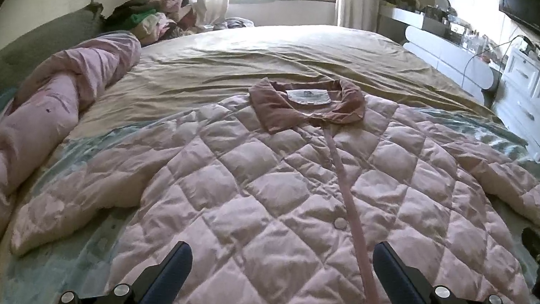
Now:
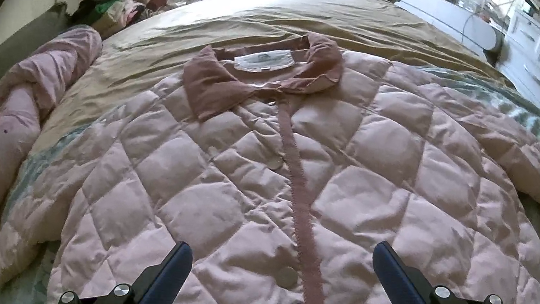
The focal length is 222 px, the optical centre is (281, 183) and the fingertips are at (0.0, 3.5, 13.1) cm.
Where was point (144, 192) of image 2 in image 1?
[230, 174]
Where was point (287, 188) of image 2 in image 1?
[335, 178]
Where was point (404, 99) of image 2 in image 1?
[405, 131]
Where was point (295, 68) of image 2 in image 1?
[332, 105]
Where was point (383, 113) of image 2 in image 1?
[391, 140]
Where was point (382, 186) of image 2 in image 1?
[391, 181]
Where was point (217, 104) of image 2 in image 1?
[282, 123]
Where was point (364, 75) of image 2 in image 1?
[379, 114]
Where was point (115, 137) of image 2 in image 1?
[195, 133]
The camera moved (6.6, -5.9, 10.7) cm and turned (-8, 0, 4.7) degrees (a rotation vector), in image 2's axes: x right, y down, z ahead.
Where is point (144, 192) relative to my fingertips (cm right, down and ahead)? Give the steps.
Same point in image 1: (230, 174)
Lens distortion: too large to triangulate
Depth ≈ 19.1 cm
Right of the camera ≈ -13.7 cm
Down from the camera ≈ 0.8 cm
Offset = (right, down, depth) − fingertips = (-13.7, 0.8, 19.1) − (0.0, 3.5, 13.1) = (-13.7, -2.7, 6.0) cm
Between the fingers? no
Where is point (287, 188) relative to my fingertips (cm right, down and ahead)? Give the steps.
Same point in image 1: (335, 178)
Lens distortion: small
Without the rotation = (335, 178) rotated by (8, 0, -4.7) degrees = (334, 142)
Disparity in x = 334 − 287 = 47 px
Pixels from centre = 334 − 281 = 53 px
Depth = (focal length × move right − pixels from centre × move ahead) / disparity = (222 × 6.6 − 53 × 10.7) / 47 = (1465.2 − 567.1) / 47 = 898.1 / 47 = 19.1 cm
Right of the camera = (x − centre x) × depth / focal length = (287 − 281) × 19.1 / 222 = 0.5 cm
Down from the camera = (y − centre y) × depth / focal length = (188 − 183) × 19.1 / 222 = 0.4 cm
Offset = (right, down, depth) − fingertips = (0.5, 0.4, 19.1) − (0.0, 3.5, 13.1) = (0.5, -3.1, 6.0) cm
Between the fingers? no
